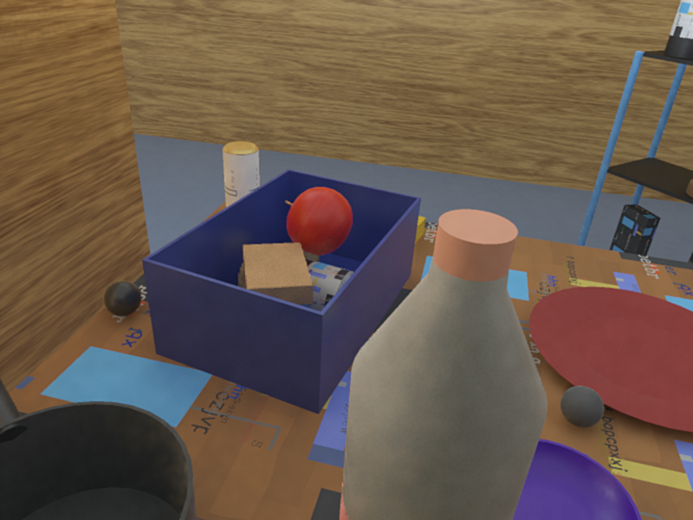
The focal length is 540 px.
1. The bottle at (446, 390) is less than 90 millimeters from camera, true? Answer in JSON.
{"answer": false}
2. Of the point at (575, 405) and the ball at (122, 298), is the latter farther from the camera? Answer in JSON.
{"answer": true}
3. How far back from the box at (278, 272) is the point at (450, 93) along the optical axis? (in mm) Answer in JSON.
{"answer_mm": 2131}
4. The point at (606, 127) is further than the point at (553, 412) by how much? (in mm) Answer in JSON.
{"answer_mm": 2072}
5. Please compute the straight-line distance between the point at (341, 275) and the box at (278, 272). (in mm) Answer in JSON.
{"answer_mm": 85}
6. Is the point at (576, 90) more distant from the camera than 5000 millimeters? Answer in JSON.
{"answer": false}
7. distance from camera to the point at (124, 393)? (in mm) Answer in JSON.
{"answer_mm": 547}
